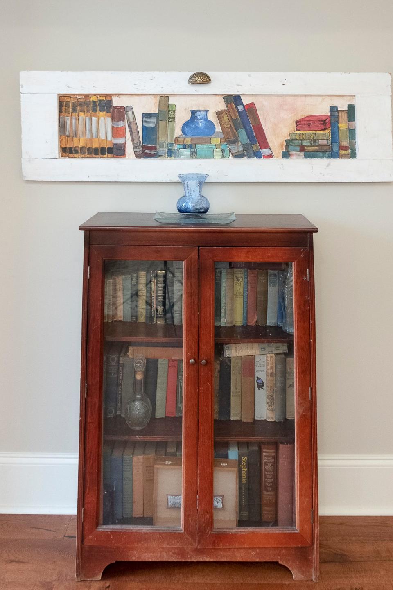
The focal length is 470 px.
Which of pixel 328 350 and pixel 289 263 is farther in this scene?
pixel 328 350

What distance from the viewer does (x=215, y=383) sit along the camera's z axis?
1.69 meters

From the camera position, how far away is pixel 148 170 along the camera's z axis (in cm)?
201

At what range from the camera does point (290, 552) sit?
1.68 m

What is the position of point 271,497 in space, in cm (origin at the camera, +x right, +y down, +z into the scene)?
(27, 74, 171)

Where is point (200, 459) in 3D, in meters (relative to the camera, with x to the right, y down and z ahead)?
(0.02, 0.59, 1.67)

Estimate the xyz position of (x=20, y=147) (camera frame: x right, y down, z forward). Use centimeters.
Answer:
(-76, -64, 203)

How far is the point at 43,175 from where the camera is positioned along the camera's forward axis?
2.02 metres

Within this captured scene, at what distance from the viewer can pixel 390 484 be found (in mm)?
2064

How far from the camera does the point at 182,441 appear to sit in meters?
1.68

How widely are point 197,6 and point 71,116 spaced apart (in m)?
0.70

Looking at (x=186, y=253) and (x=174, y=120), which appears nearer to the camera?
(x=186, y=253)

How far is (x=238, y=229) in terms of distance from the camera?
1.63 m

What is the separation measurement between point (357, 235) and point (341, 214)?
117mm

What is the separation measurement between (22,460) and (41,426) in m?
0.17

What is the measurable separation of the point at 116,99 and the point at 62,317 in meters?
0.97

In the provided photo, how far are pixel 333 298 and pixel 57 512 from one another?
1547 millimetres

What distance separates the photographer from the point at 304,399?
167cm

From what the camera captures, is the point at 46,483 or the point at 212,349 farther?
the point at 46,483

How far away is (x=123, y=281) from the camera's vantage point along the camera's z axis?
66.2 inches

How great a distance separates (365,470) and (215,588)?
2.77ft
